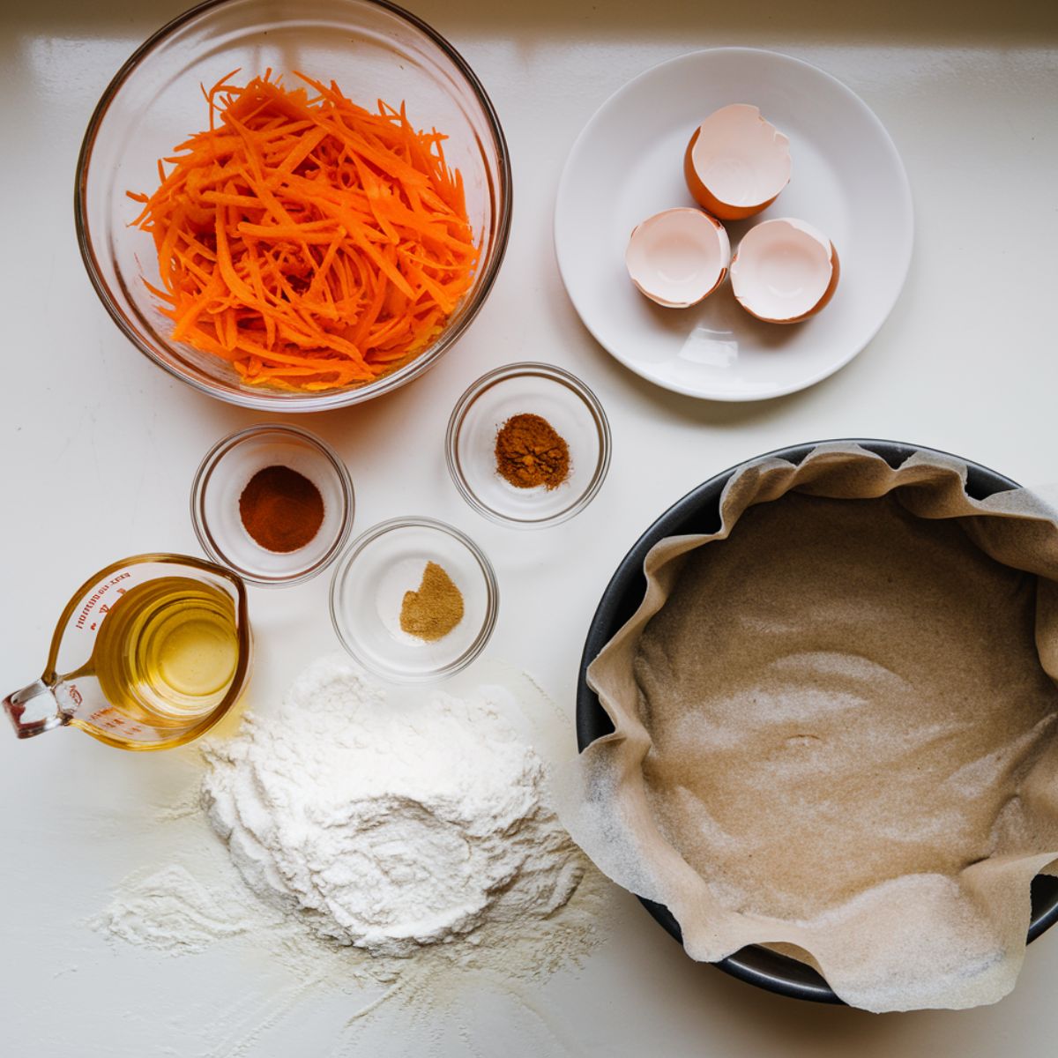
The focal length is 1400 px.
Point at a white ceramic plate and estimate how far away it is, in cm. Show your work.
Pixel: (815, 194)
Endpoints: (555, 242), (910, 203)
Apparent size = sqrt((910 - 555)**2 + (242 - 203)**2) = 357 px
Real size ~ 16.6 cm
Distance = focal length * real size / apparent size = 1400 * 16.6 / 357 = 65.1 cm
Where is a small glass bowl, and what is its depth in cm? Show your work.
Pixel: (387, 587)
Endpoints: (332, 614), (495, 581)
Apparent size = sqrt((495 - 332)**2 + (614 - 581)**2) = 166 px
Real size ~ 8.0 cm
Distance = focal length * real size / apparent size = 1400 * 8.0 / 166 = 67.5 cm
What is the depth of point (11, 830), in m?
0.665
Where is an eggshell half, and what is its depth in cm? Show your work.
Pixel: (736, 162)
Endpoints: (725, 219), (749, 104)
Apparent size = sqrt((749 - 725)**2 + (219 - 104)**2) = 117 px
Real size ~ 5.4 cm
Distance = focal length * real size / apparent size = 1400 * 5.4 / 117 = 64.6 cm
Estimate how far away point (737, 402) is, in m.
0.649
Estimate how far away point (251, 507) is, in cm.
66.1
